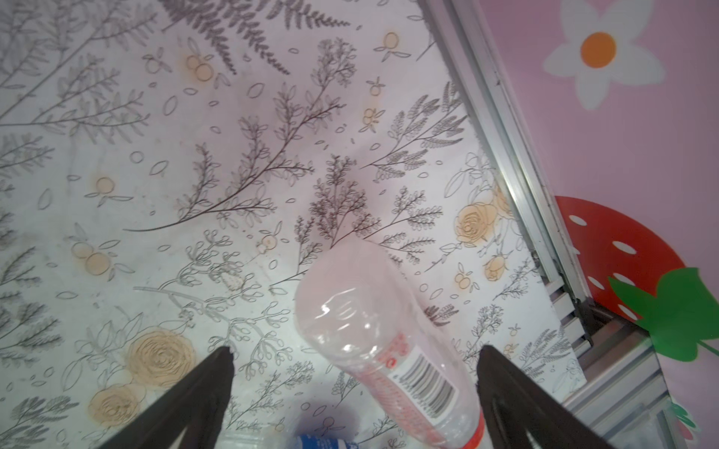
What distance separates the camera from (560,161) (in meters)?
0.209

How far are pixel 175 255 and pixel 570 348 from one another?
0.316m

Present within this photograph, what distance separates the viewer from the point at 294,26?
0.140m

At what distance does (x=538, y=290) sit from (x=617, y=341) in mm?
127

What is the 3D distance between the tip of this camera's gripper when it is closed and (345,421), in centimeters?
13.5

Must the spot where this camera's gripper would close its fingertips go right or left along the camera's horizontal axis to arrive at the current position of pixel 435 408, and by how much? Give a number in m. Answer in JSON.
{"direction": "right", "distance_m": 0.041}

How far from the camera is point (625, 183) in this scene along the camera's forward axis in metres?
0.173

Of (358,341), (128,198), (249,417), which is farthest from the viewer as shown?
(249,417)

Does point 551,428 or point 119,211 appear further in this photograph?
point 119,211

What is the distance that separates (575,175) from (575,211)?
39 millimetres

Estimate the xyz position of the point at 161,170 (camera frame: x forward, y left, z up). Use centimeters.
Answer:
(14.2, 10.9, 2.6)

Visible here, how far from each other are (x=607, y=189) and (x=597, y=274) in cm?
10.5

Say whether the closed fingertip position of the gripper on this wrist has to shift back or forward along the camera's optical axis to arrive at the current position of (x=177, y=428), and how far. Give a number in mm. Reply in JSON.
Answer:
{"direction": "back", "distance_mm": 28}

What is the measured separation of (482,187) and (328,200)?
109mm

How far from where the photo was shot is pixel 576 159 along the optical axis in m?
0.195

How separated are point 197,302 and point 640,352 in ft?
1.239

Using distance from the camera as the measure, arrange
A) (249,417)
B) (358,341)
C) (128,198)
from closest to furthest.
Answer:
(358,341), (128,198), (249,417)

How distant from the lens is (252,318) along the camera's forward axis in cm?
16.6

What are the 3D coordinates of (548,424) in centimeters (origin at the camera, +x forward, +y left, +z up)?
(6.3, -4.8, -4.7)

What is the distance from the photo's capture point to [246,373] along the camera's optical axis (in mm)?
172

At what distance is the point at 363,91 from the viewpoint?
0.153 m

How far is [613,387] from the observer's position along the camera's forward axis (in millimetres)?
237

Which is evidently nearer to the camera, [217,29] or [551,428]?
[551,428]

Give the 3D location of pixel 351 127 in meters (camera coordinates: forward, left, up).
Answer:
(0.155, 0.002, 0.054)

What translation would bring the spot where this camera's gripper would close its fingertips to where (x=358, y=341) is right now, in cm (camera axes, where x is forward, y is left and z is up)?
(2.1, -0.1, -0.2)

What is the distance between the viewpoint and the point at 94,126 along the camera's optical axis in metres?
0.132

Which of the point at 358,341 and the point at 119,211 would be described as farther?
the point at 119,211
